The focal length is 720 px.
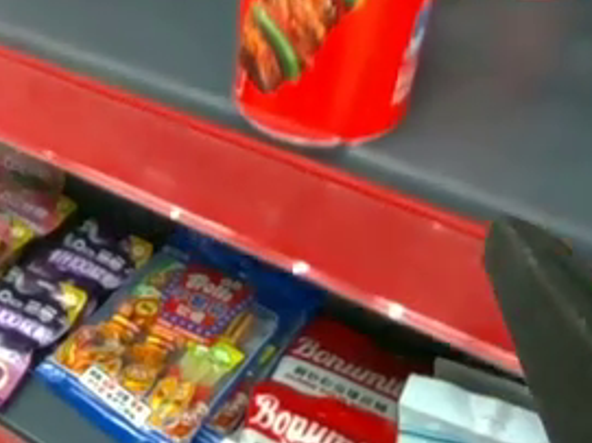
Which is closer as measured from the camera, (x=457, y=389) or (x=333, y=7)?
(x=333, y=7)

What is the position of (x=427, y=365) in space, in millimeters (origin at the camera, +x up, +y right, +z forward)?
(-141, 122, 721)

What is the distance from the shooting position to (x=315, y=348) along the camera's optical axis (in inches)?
28.16

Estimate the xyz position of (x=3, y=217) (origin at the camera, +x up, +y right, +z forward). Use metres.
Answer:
(0.006, -0.335, 0.779)

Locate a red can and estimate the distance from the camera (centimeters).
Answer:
(339, 3), 22.3 centimeters

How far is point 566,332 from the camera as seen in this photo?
111 mm

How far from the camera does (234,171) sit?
265 millimetres

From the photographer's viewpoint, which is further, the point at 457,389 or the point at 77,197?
the point at 77,197

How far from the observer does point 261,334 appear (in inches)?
27.20

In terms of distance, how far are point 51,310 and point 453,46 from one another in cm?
51.3

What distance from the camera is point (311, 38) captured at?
0.763 ft

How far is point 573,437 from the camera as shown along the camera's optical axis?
0.109 meters

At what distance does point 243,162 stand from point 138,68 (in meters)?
0.063

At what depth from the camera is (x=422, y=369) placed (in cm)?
71.8

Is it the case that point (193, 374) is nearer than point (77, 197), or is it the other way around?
point (193, 374)

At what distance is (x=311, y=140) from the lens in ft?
0.832

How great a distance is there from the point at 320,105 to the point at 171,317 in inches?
18.73

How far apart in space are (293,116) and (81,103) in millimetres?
92
